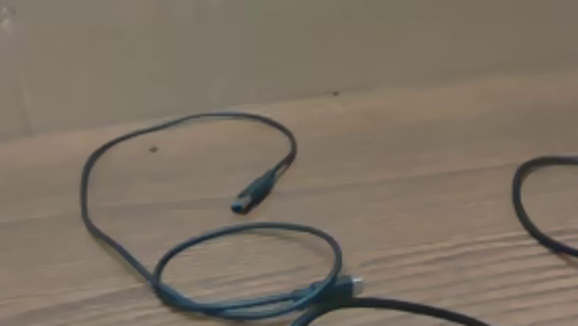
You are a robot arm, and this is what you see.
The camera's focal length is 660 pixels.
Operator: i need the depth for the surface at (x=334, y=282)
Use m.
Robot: 0.385 m.
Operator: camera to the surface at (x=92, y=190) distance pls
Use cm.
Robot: 51.8 cm.
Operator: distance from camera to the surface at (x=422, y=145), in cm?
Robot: 53.5 cm.
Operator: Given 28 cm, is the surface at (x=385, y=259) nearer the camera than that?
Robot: No.
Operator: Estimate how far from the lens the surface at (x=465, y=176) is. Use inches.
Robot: 19.2 in.
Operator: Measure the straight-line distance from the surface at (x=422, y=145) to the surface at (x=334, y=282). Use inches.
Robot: 7.4 in.
